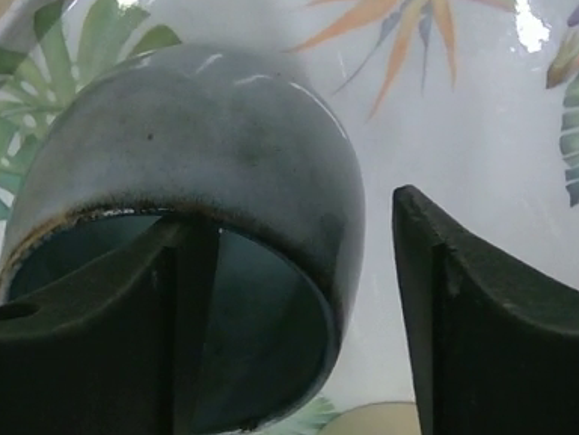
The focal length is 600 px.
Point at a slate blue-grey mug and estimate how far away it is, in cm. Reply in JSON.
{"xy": [190, 129], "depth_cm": 13.2}
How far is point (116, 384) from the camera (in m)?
0.07
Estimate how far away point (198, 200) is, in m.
0.12
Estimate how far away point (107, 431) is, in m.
0.07
